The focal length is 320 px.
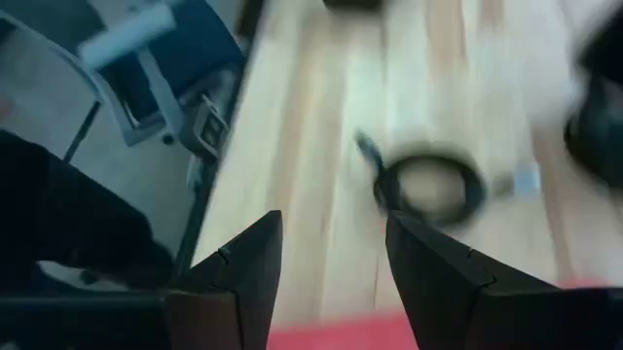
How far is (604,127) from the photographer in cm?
24.4

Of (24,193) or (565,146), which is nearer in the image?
(565,146)

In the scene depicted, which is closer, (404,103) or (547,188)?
(547,188)

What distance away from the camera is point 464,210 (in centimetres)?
25.9

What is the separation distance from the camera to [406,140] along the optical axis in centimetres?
32.0

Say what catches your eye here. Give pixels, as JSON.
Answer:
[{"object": "blurred cable", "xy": [427, 187]}]

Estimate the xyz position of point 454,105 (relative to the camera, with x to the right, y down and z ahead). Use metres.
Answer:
(0.146, -0.069, 0.324)

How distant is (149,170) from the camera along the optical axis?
1.562m

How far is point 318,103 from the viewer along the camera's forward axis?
1.241 feet

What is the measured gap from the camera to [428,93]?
340 millimetres

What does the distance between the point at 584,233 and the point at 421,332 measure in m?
0.238

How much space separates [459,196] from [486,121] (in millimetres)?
88

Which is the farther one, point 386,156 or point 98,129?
point 98,129

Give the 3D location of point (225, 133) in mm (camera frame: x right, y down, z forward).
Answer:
(-103, -47, 380)

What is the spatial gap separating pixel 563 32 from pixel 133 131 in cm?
112.1

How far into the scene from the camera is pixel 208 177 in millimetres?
369

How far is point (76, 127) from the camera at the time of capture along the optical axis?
76.15 inches

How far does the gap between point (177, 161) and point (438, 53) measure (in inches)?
55.57
